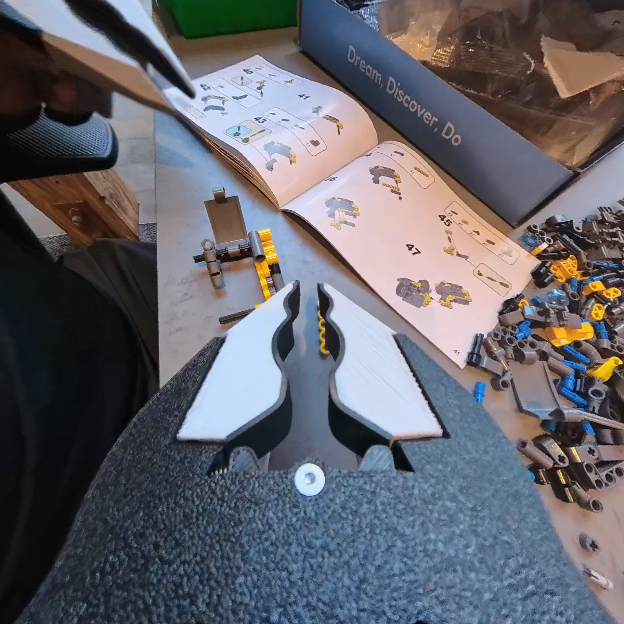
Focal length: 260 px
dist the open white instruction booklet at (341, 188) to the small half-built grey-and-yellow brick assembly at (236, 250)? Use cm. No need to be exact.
About 10 cm
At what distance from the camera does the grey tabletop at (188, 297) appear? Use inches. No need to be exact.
About 7 in
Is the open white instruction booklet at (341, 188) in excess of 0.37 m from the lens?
No
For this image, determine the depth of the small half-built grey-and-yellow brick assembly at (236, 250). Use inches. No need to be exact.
About 7 in
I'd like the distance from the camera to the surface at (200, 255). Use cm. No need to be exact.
About 18 cm
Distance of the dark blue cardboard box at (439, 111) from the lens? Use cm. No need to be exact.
About 22 cm
